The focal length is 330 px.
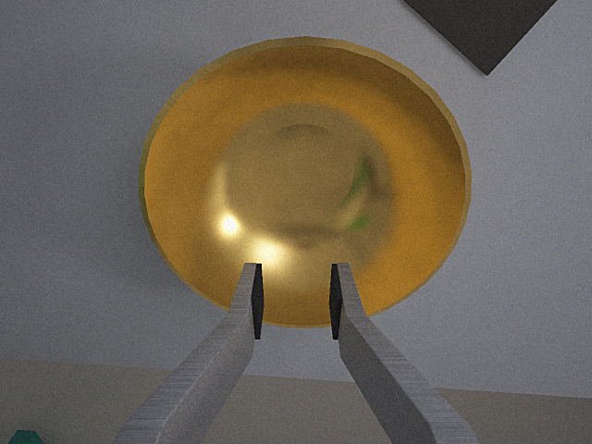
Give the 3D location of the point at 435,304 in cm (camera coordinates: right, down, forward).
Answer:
(12.6, 7.5, 29.7)

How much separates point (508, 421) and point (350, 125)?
2.342 metres

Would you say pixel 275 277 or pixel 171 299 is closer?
pixel 275 277

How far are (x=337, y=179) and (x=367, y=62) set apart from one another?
0.301ft

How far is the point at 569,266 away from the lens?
0.270 m

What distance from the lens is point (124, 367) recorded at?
5.480 feet

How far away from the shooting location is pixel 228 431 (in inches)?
78.63

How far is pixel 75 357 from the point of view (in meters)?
0.353

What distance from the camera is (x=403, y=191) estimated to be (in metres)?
0.212

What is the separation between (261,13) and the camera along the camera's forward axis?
0.591 feet

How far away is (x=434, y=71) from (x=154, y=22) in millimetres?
162

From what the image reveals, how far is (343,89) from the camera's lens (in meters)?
0.182

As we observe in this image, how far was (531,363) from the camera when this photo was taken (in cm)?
33.9

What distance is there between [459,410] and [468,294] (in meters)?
1.949

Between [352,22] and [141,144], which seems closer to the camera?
[352,22]

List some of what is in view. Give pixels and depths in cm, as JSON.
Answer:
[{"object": "bowl", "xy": [305, 177], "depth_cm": 22.8}]

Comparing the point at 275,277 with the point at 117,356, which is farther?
the point at 117,356

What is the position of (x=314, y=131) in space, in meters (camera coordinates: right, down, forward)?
(0.012, -0.058, 0.211)
